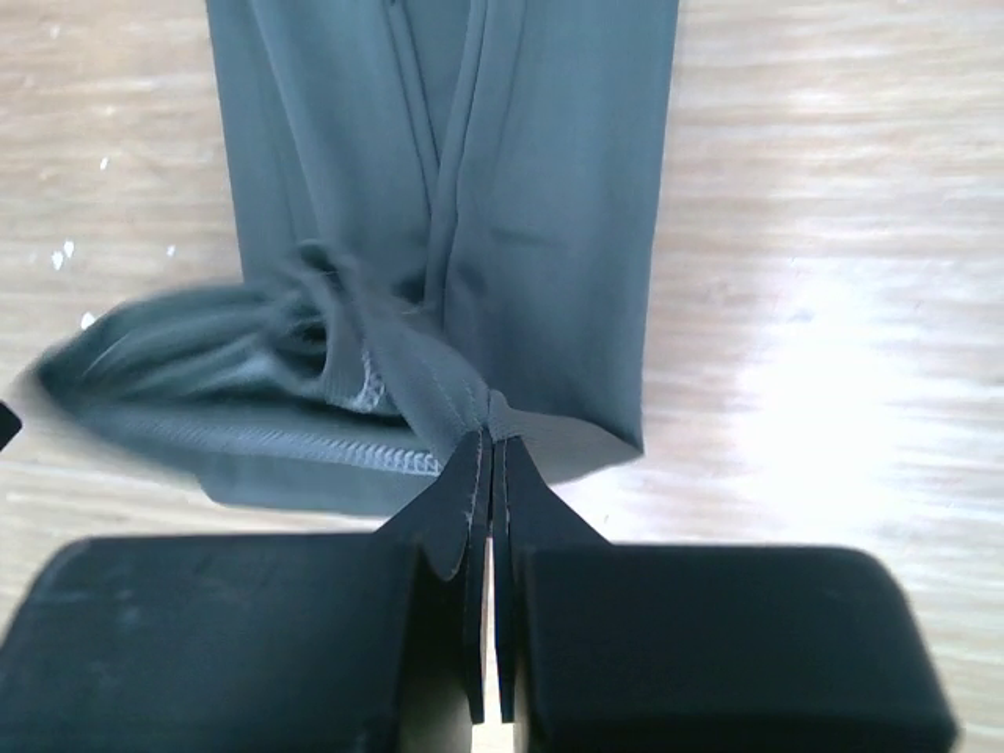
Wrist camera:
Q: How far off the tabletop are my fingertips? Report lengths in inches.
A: 5.5 inches
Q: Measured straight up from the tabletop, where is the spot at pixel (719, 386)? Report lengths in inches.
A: 0.0 inches
